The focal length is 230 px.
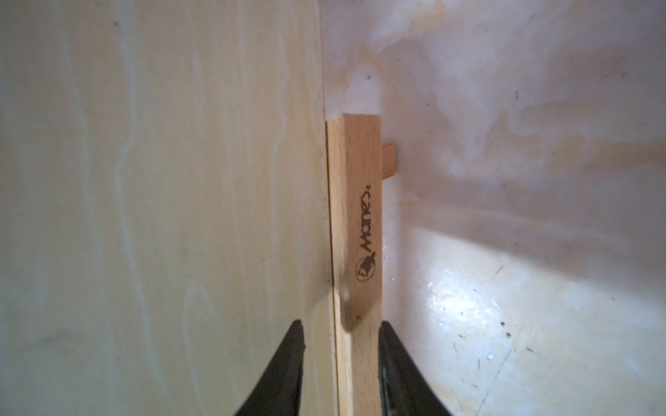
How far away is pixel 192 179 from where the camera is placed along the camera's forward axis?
7.5 centimetres

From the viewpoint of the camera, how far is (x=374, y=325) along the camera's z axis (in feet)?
0.321

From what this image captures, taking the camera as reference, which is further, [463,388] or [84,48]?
[463,388]

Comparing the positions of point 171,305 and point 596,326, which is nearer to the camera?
point 171,305

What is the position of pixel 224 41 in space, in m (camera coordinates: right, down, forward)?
(-0.036, -0.049, 0.075)

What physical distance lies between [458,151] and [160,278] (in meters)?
0.134

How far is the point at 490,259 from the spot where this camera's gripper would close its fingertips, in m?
0.084

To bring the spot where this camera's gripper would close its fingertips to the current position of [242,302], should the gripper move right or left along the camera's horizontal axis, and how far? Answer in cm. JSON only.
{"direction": "left", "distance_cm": 3.5}

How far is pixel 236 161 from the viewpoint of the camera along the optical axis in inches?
3.19

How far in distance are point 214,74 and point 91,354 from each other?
8.7 centimetres

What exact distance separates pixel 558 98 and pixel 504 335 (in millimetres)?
106

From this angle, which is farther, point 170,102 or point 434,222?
point 434,222

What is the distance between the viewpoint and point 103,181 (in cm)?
6.5

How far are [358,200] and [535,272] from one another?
0.299 feet

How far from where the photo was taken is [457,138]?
4.55 inches

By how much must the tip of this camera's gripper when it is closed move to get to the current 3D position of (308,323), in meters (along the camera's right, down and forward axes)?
(-0.011, -0.005, 0.001)

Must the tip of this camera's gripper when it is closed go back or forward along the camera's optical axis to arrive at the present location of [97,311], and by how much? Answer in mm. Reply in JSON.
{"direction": "back", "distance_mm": 27}

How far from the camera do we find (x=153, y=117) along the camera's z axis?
68 mm

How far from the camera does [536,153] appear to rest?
100 mm

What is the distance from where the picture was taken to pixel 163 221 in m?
0.073

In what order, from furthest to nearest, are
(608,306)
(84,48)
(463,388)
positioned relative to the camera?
(463,388)
(608,306)
(84,48)

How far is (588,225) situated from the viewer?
95 mm

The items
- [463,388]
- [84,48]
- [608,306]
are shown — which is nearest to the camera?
[84,48]

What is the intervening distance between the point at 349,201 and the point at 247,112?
4.6 centimetres

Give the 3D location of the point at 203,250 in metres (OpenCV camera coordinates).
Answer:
(-0.045, 0.015, 0.080)

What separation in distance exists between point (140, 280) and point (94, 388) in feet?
0.105

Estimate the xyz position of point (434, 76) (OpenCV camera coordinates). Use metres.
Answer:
(0.049, -0.060, 0.116)
